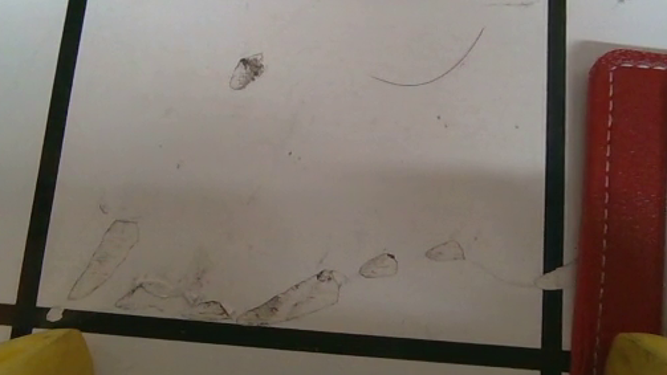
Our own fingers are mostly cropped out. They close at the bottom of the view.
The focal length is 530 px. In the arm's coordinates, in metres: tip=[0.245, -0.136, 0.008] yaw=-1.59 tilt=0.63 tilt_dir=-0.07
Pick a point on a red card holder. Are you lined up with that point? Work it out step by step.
Red card holder: at (622, 297)
Going straight down, the gripper lands at: (347, 354)
Offset right in the image ≈ 0.051 m
Offset up in the image ≈ 0.011 m
Image right, in the arm's axes = (cos(yaw), sin(yaw)) = (cos(-1.59), sin(-1.59)) = (-0.019, -1.000)
Image up, in the arm's axes = (-sin(yaw), cos(yaw)) = (1.000, -0.019)
Move = offset right · image right + offset up · image up = 0.051 · (-0.019, -1.000) + 0.011 · (1.000, -0.019) = (0.010, -0.051) m
Target = tip + move = (0.245, -0.136) + (0.010, -0.051) = (0.255, -0.187) m
Length of the move = √(0.010² + (-0.051)²) = 0.052 m
Lined up (within 0.02 m)? 0.052 ≥ 0.02, so no
